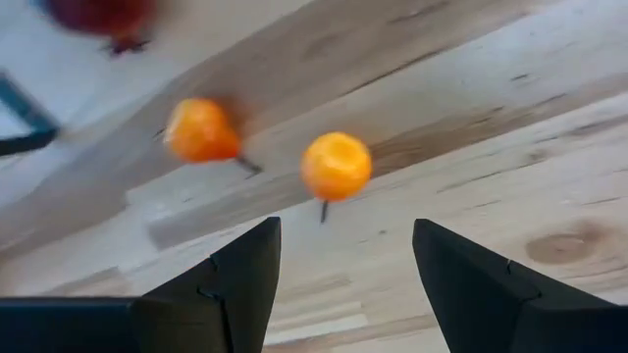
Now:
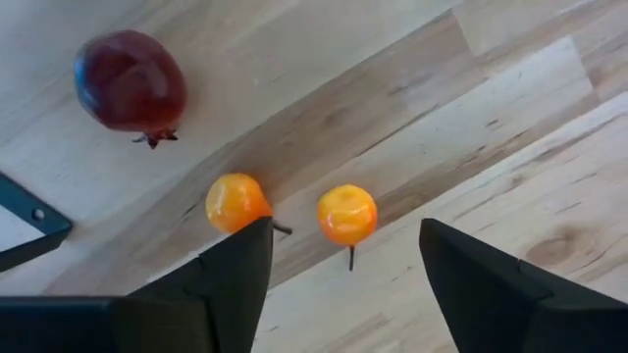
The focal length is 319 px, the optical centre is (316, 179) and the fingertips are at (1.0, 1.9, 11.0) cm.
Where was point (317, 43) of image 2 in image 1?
out of view
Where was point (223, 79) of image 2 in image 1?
out of view
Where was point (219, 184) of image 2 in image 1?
[179, 109]
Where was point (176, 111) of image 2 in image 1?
[135, 18]
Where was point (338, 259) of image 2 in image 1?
[309, 207]
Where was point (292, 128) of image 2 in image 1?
[272, 52]
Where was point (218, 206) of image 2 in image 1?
[175, 130]
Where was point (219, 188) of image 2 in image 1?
[179, 111]
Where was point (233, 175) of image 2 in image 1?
[195, 99]
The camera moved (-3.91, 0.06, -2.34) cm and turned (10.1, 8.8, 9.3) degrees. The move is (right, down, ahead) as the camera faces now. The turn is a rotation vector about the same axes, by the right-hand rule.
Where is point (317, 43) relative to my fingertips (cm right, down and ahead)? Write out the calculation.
Same point in image 1: out of view, so can't triangulate
Depth by eye: about 17.2 cm
Right of the camera = (x - centre x) * depth / focal length = (317 - 316) * 17.2 / 319 = 0.1 cm
Down from the camera = (y - centre y) * depth / focal length = (43 - 179) * 17.2 / 319 = -7.3 cm
From the fingertips = (right, down, depth) - fingertips = (0.1, -7.3, 17.2) - (1.0, 1.9, 11.0) = (-0.9, -9.2, 6.2) cm
Between the fingers? no
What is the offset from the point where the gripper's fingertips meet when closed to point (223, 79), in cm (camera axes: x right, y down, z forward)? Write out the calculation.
Same point in image 1: out of view, so can't triangulate
Depth by eye: about 17.5 cm
Right of the camera = (x - centre x) * depth / focal length = (223 - 316) * 17.5 / 319 = -5.1 cm
Down from the camera = (y - centre y) * depth / focal length = (79 - 179) * 17.5 / 319 = -5.5 cm
From the fingertips = (right, down, depth) - fingertips = (-5.1, -5.5, 17.5) - (1.0, 1.9, 11.0) = (-6.1, -7.4, 6.5) cm
Between the fingers? no
